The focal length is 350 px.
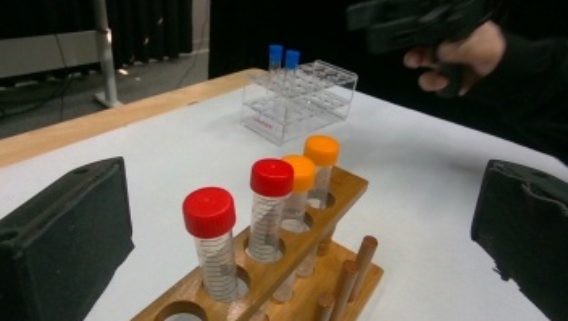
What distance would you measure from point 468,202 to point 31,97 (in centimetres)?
210.9

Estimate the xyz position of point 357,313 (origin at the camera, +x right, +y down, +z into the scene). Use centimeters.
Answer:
(5.1, 10.7, 24.8)

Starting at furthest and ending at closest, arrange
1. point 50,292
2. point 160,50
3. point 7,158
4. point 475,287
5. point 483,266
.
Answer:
point 160,50, point 7,158, point 483,266, point 475,287, point 50,292

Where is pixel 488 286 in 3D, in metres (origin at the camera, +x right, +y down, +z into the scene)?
(0.173, 0.107, 0.305)

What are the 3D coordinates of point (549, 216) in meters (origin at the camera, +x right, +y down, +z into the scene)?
(0.052, 0.011, 0.070)

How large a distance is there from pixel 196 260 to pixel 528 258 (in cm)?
24.8

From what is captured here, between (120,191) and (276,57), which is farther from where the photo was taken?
(276,57)

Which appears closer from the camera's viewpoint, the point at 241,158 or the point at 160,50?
the point at 241,158

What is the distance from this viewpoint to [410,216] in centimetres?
37.2

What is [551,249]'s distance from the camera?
2.78 inches

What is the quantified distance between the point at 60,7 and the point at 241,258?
7.087 feet

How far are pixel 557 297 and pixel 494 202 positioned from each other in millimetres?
22

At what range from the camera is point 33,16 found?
1.690 meters

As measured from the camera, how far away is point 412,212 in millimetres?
379

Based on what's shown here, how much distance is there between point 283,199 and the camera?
17.0cm

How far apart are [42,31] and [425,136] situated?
2.013 m

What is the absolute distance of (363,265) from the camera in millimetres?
230

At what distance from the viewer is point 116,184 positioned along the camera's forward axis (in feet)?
0.266

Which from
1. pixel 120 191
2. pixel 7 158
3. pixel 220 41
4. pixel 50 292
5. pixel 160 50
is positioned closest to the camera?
pixel 50 292

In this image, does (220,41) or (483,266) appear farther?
(220,41)

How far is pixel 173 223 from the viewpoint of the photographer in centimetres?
31.4

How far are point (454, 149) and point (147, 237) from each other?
437 millimetres

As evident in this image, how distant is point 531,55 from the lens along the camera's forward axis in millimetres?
370
